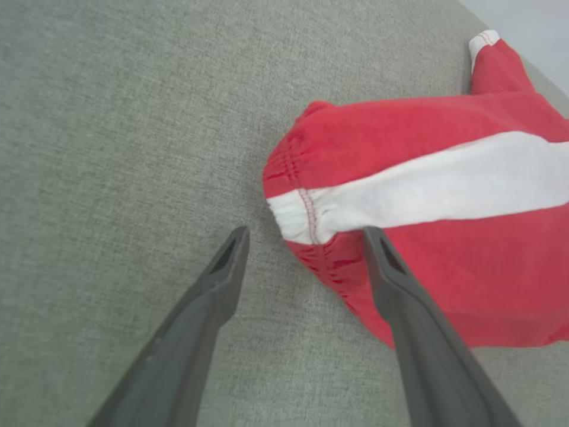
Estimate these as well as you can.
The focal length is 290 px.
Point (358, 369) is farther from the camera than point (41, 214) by three centimetres.
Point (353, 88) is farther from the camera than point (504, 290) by four centimetres.
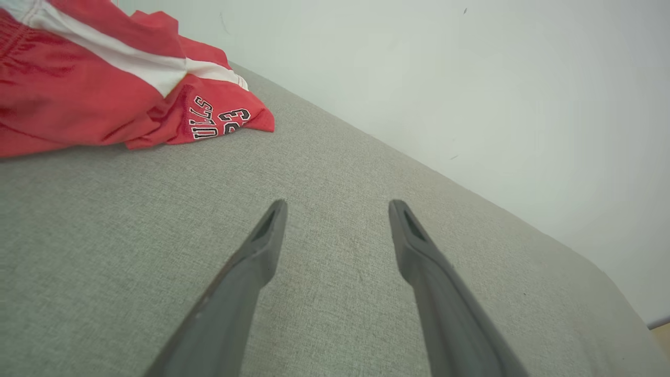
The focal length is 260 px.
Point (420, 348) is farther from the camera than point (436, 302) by thirteen centimetres.
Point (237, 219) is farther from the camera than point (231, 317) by thirteen centimetres.
